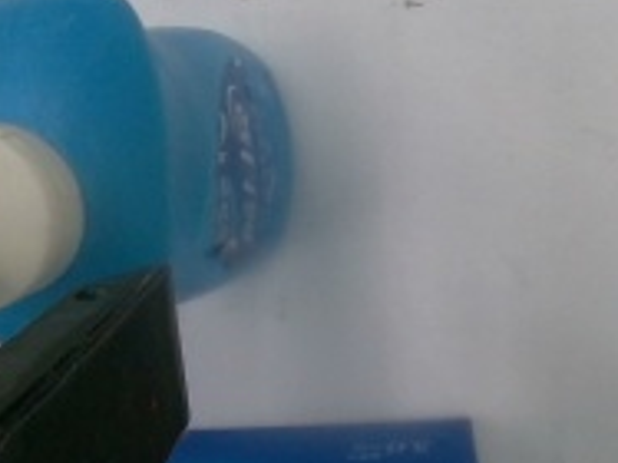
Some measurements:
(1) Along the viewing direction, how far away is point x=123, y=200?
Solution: about 14.5 cm
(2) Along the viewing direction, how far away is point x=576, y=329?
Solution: about 30.4 cm
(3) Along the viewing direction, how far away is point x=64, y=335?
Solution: about 8.2 cm
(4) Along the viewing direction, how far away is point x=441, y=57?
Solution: about 29.9 cm
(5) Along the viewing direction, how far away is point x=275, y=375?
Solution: about 32.3 cm
